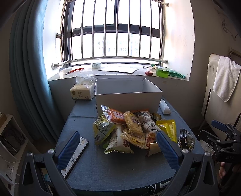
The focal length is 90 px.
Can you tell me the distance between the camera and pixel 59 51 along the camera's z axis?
722 mm

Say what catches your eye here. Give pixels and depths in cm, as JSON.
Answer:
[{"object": "snacks", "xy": [132, 129], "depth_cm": 24.8}, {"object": "bench", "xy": [114, 168], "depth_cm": 21.9}, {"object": "seemingly empty white box", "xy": [128, 96], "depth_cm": 35.8}]

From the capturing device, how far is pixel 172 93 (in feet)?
2.265

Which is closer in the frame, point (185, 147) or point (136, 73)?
point (185, 147)

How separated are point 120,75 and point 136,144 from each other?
47.4 cm

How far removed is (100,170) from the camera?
21.1 centimetres

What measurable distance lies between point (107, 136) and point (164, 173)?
0.700 ft

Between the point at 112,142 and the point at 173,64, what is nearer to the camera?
the point at 112,142

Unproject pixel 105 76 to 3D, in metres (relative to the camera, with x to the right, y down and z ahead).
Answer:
(-0.088, -0.188, 0.586)

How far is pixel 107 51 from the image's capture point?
883 mm

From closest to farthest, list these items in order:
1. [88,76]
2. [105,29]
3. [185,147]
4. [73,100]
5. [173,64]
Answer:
[185,147], [88,76], [73,100], [105,29], [173,64]

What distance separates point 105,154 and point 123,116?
0.448 ft

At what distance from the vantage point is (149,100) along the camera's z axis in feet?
1.268

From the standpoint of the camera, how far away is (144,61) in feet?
3.429

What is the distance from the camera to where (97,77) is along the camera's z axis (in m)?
0.586

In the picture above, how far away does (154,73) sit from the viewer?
2.243 feet

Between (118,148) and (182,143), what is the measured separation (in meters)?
0.212

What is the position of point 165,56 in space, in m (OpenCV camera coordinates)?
(0.592, -0.603, 0.953)
